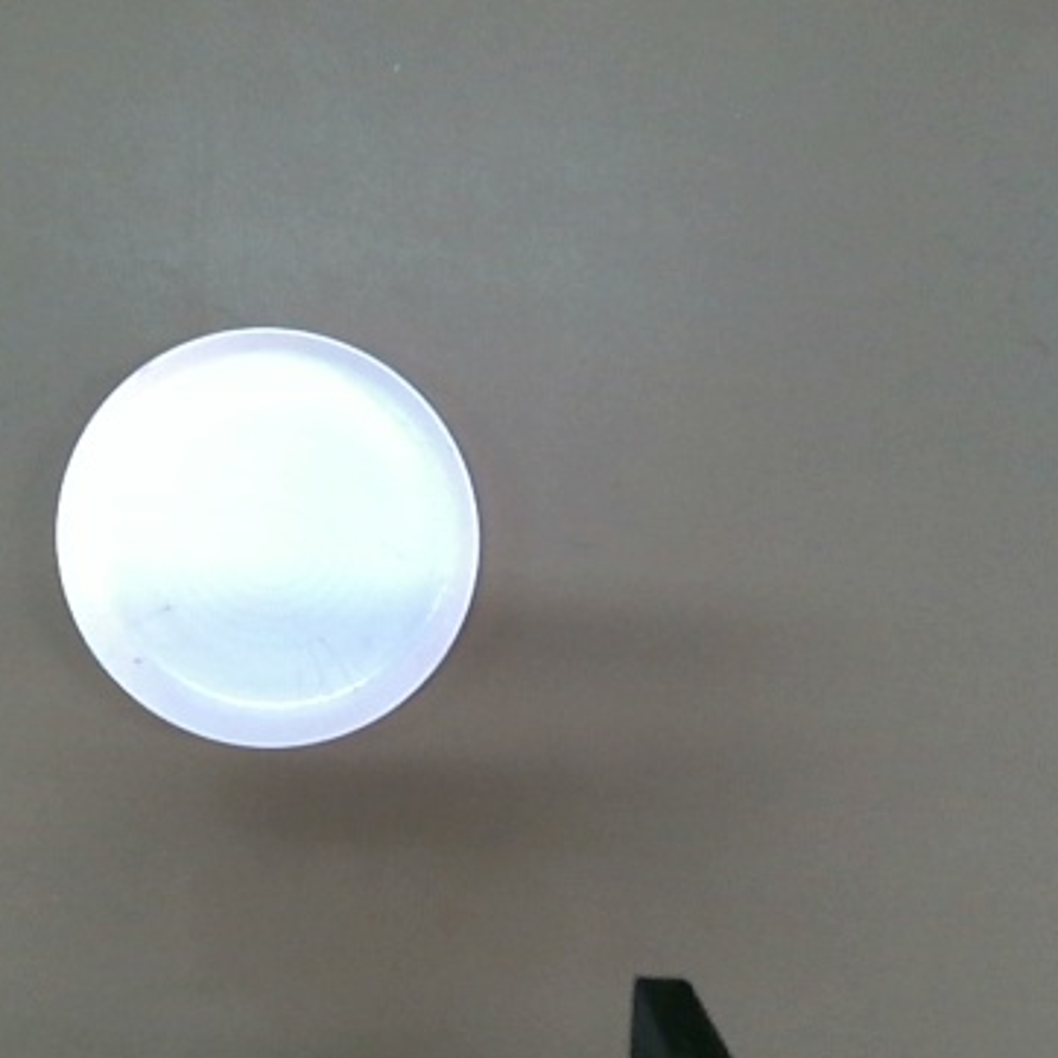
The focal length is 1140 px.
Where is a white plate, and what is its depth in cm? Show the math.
Location: (270, 527)
Opposite edges: (56, 539), (477, 539)
Span in pixels = 477 - 56 = 421 px
Real span ≈ 18.6 cm
Distance from the camera = focal length × real span / span in pixels = 1140 × 18.6 / 421 = 50.4 cm
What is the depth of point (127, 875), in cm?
54.1
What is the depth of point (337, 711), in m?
0.515
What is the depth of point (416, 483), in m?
0.500
